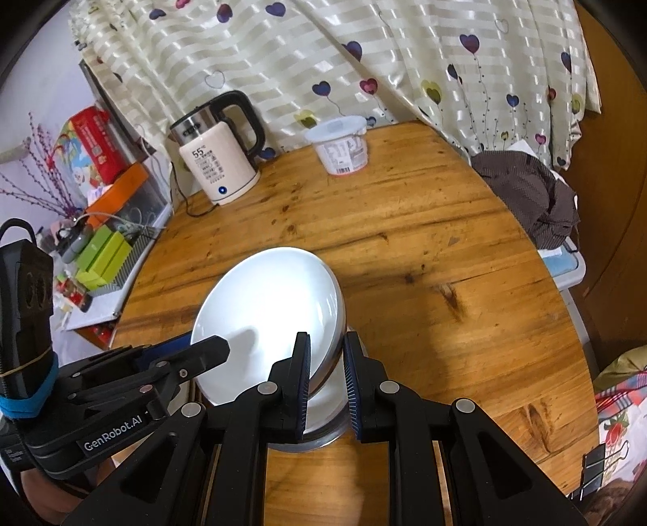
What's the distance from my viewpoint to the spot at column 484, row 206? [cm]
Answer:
28.6
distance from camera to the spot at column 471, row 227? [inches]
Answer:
10.7
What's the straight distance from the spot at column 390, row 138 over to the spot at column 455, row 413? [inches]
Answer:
22.5
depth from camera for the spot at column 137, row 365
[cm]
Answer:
12.7
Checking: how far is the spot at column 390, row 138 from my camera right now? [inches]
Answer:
19.5
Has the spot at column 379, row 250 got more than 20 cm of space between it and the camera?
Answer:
yep
